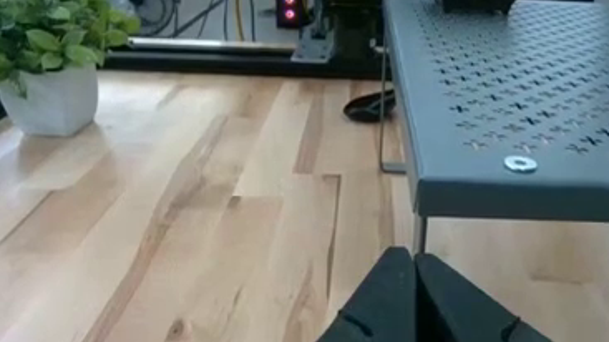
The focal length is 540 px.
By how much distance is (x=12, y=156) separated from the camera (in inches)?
23.15

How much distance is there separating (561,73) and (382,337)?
0.224 meters

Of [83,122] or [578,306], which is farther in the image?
[83,122]

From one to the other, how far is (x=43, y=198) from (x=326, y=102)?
13.30 inches

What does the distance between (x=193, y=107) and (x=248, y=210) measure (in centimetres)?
26.4

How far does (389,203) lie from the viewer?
470mm

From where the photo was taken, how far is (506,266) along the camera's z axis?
38.6cm

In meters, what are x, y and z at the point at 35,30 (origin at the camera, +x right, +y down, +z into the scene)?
(-0.250, -0.132, 0.539)

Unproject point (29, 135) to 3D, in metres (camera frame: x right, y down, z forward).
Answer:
(-0.301, -0.039, 0.632)

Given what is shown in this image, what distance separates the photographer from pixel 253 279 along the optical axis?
1.306 ft

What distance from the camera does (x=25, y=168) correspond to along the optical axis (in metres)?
0.559

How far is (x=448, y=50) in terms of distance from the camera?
0.922 ft

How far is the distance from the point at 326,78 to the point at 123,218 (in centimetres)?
39.4

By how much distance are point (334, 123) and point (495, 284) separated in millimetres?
313

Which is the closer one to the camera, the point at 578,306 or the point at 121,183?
the point at 578,306

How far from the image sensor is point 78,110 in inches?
23.87

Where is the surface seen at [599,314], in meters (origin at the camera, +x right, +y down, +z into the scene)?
(0.199, 0.097, 0.338)

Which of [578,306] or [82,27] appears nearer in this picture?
[578,306]

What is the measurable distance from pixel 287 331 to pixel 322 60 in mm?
492

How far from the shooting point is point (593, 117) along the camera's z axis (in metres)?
0.194

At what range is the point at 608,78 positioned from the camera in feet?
0.788
